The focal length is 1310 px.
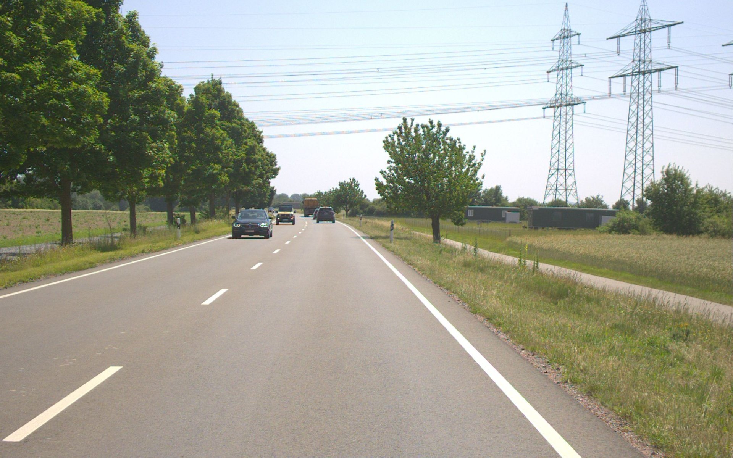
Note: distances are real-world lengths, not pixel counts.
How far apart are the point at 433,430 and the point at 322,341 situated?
6.09m

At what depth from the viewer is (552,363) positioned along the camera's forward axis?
13.2 meters

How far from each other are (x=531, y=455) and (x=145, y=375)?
15.7 feet

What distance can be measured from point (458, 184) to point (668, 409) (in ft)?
196

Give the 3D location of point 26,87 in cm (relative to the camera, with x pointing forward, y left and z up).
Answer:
(3068, 793, 320)

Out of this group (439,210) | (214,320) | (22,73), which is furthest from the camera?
(439,210)

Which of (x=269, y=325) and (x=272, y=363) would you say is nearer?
(x=272, y=363)

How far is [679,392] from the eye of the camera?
11.0 m

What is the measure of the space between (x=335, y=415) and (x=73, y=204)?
39.3m

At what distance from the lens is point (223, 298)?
858 inches

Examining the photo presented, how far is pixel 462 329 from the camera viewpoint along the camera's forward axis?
16.6 metres

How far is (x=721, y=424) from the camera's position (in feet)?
29.6

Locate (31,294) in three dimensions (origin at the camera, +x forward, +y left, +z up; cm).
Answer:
(2258, 575, -120)

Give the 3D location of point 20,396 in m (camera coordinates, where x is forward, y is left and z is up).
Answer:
(10.53, 2.76, -1.38)

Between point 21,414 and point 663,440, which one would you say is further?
point 21,414

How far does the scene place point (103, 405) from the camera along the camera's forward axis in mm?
10088

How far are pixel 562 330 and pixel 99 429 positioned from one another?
8889 mm

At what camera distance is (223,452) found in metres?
8.26

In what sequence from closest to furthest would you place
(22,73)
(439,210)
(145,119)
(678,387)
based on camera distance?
1. (678,387)
2. (22,73)
3. (145,119)
4. (439,210)

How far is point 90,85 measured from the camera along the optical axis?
35.3 meters

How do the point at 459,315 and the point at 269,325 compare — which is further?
the point at 459,315

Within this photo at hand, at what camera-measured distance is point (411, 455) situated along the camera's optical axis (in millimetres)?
8163

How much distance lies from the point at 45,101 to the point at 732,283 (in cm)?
2140
